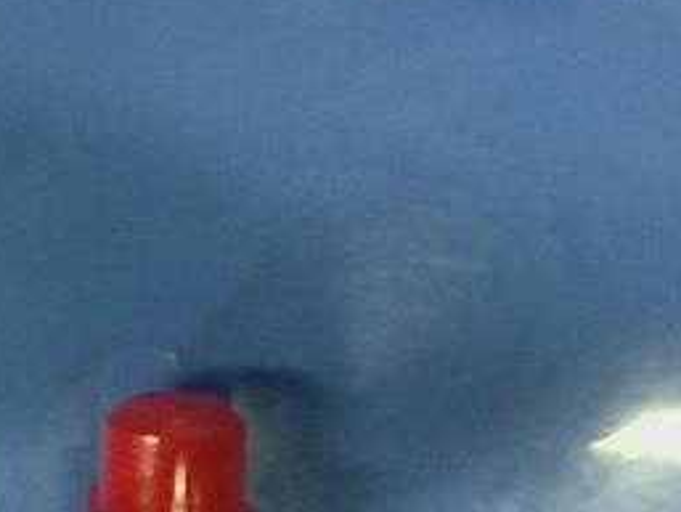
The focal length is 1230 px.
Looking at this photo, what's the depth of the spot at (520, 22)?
around 9.7 in
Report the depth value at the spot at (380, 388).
around 9.8 in
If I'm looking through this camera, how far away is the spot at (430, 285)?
around 9.8 in
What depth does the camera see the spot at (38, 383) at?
around 9.3 in
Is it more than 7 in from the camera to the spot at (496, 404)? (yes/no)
yes
